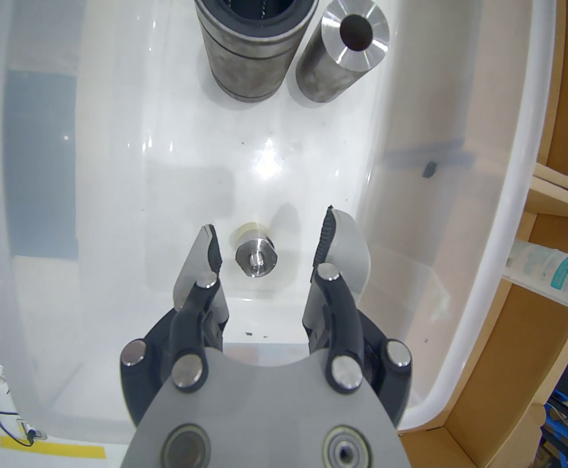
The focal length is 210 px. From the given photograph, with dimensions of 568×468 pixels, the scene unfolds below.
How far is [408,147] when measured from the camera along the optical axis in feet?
0.458

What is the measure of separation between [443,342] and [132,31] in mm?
259

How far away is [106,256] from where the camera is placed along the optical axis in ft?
0.505

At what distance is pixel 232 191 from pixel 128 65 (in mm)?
105

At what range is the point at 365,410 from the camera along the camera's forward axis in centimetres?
4.9

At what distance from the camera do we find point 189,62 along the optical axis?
136mm

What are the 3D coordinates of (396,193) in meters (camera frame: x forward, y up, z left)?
(0.148, 0.022, -0.083)

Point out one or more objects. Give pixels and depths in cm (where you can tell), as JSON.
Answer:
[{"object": "shiny steel sleeve", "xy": [342, 48], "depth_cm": 10.2}, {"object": "white tray", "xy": [443, 221], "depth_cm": 11.1}, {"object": "dark ringed bearing", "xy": [254, 48], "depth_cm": 8.5}, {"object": "small silver fitting", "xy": [254, 259]}]

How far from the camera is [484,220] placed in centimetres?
9.1

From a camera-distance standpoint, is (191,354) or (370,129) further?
(370,129)

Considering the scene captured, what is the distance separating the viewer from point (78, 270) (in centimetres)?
15.2

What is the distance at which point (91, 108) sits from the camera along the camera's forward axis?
0.429 ft

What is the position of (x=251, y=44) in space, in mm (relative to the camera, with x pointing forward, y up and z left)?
(82, 73, 11)

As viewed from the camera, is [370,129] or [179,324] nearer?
[179,324]

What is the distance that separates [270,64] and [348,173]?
0.100m

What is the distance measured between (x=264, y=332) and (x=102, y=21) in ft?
0.844

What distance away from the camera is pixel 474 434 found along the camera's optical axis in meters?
0.232
